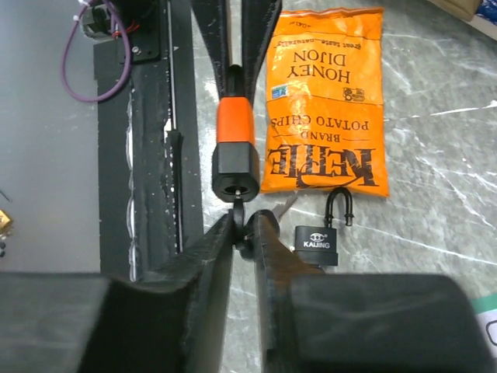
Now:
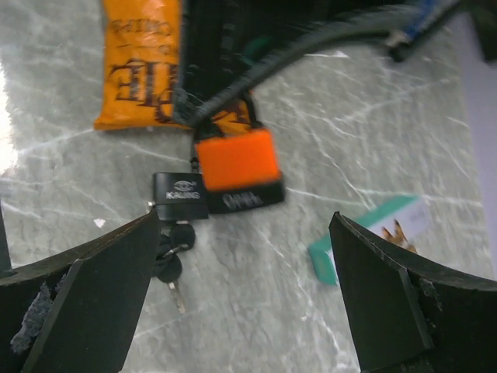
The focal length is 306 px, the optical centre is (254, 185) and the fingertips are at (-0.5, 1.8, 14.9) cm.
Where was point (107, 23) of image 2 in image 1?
[269, 121]
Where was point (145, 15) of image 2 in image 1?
[291, 113]
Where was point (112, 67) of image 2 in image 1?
[270, 151]
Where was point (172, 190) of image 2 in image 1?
[308, 240]
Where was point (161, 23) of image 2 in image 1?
[301, 117]
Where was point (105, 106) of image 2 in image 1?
[264, 178]
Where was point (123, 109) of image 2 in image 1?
[275, 180]
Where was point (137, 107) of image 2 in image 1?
[283, 178]
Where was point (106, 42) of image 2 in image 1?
[267, 133]
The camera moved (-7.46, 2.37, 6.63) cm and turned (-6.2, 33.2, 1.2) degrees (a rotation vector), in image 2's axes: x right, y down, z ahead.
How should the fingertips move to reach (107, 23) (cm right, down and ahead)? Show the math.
Match in image 1: (269, 121)
Lens distortion: small
With the camera's turn undone = (269, 121) rotated by (6.2, -33.2, -1.2) degrees = (69, 73)
Disparity in y = 73 - 23 = 50 px
Pixels from centre = 73 - 185 = -112 px
Depth = (focal length * move down - pixels from centre * move ahead) / disparity = (306 * 2.37 - (-112) * 6.63) / 50 = (725.22 - (-742.56)) / 50 = 1467.78 / 50 = 29.4 cm
Right of the camera ≈ -14.3 cm
Down from the camera ≈ -15.7 cm
From the fingertips = (right, down, depth) - fingertips = (-14.3, -15.7, 29.4) - (-0.5, 1.8, 14.9) = (-13.8, -17.5, 14.5) cm
Between the fingers? no
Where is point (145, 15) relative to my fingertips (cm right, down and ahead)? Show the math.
Match in image 1: (291, 113)
Lens distortion: small
With the camera's turn undone = (291, 113) rotated by (6.2, -33.2, -1.2) degrees = (98, 67)
Disparity in y = 67 - 15 = 52 px
Pixels from centre = 67 - 185 = -118 px
Depth = (focal length * move down - pixels from centre * move ahead) / disparity = (306 * 2.37 - (-118) * 6.63) / 52 = (725.22 - (-782.34)) / 52 = 1507.56 / 52 = 29.0 cm
Right of the camera = (x - centre x) * depth / focal length = (145 - 254) * 29.0 / 306 = -10.3 cm
Down from the camera = (y - centre y) * depth / focal length = (15 - 185) * 29.0 / 306 = -16.1 cm
From the fingertips = (right, down, depth) - fingertips = (-10.3, -16.1, 29.0) - (-0.5, 1.8, 14.9) = (-9.8, -17.9, 14.1) cm
Between the fingers? no
